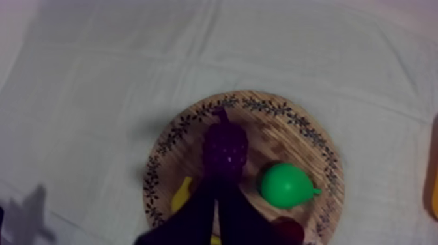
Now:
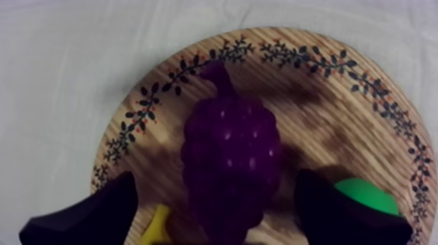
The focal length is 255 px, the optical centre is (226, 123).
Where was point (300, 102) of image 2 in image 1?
[260, 128]
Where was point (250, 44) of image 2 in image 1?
[237, 99]
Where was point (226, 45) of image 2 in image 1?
[225, 98]
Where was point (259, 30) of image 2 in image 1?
[242, 91]
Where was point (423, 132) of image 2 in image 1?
[331, 145]
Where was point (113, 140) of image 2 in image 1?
[162, 142]
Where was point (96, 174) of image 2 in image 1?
[150, 160]
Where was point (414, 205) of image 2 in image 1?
[328, 185]
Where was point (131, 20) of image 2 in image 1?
[174, 79]
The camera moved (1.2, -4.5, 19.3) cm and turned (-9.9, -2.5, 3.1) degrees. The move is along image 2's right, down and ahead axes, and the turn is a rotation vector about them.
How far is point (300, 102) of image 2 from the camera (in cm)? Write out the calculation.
Same point in image 1: (260, 128)
Lens distortion: small
Without the rotation = (260, 128) rotated by (9.9, 2.5, -3.1) degrees = (271, 81)
Parallax in x = 271 - 300 = -29 px
Pixels from centre = 271 - 226 = 45 px
Depth = (focal length * move right - pixels from centre * move ahead) / parallax = (255 * 1.2 - 45 * 19.3) / (-29) = (306 - 868.5) / (-29) = -562.5 / (-29) = 19.4 cm
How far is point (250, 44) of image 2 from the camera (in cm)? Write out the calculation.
Same point in image 1: (237, 99)
Lens distortion: small
Without the rotation = (237, 99) rotated by (9.9, 2.5, -3.1) degrees = (246, 52)
Parallax in y = 52 - 44 = 8 px, too small to triangulate
Estimated depth ≈ 18.7 cm
